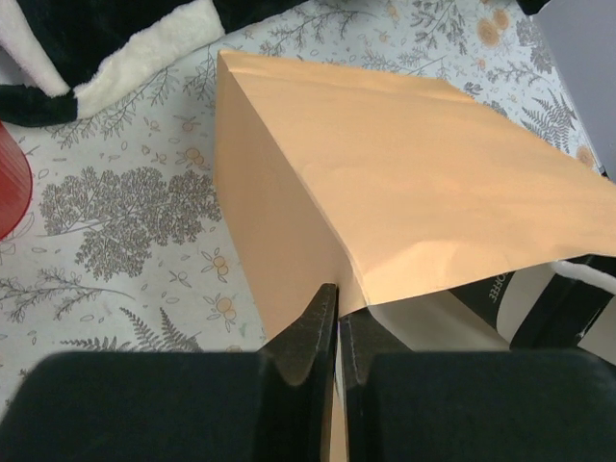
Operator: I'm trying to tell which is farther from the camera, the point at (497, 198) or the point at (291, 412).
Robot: the point at (497, 198)
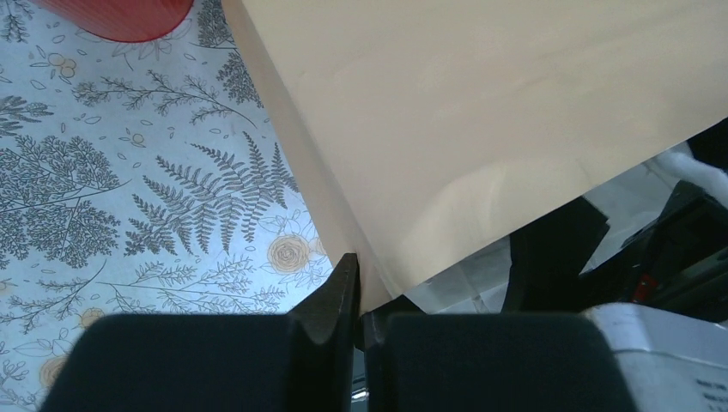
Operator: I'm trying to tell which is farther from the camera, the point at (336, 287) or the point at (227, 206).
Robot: the point at (227, 206)
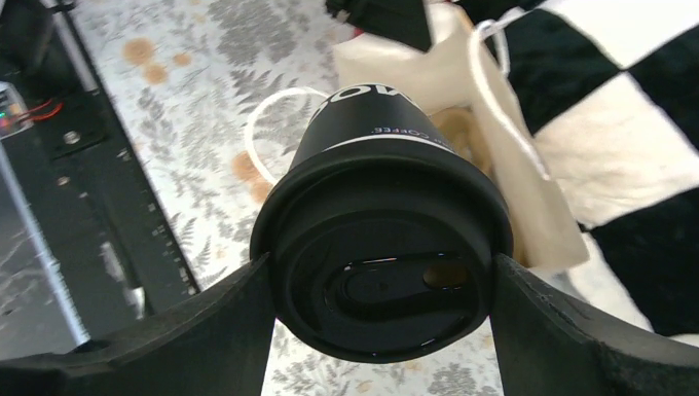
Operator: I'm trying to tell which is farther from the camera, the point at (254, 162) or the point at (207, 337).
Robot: the point at (254, 162)
